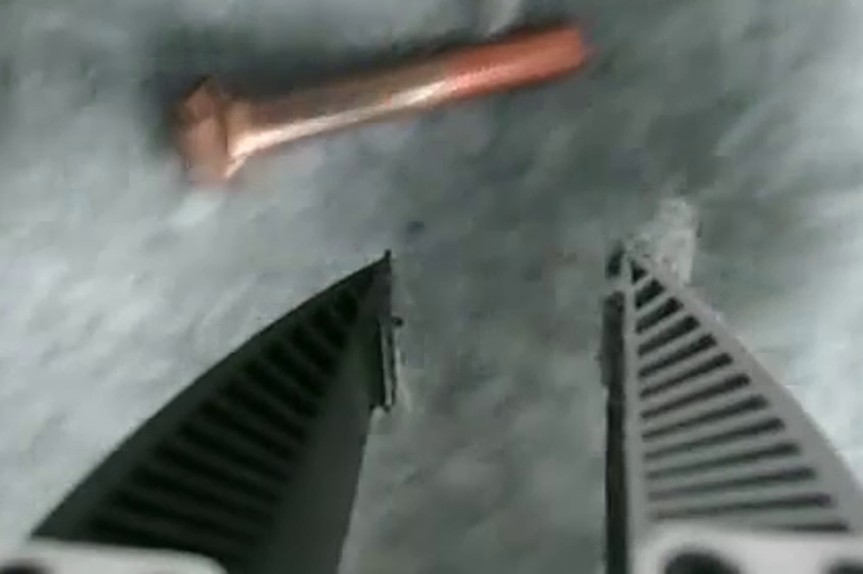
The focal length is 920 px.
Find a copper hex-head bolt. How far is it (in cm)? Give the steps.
Pixel: (374, 93)
Endpoints: (175, 144), (558, 23)
Size in the image = sqrt((558 - 175)^2 + (144 - 23)^2) = 402 px
Actual size: about 7.2 cm
Depth = focal length * actual size / size in the image = 920 * 7.2 / 402 = 16.5 cm
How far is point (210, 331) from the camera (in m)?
0.16
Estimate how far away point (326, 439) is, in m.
0.11
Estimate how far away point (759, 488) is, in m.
0.08
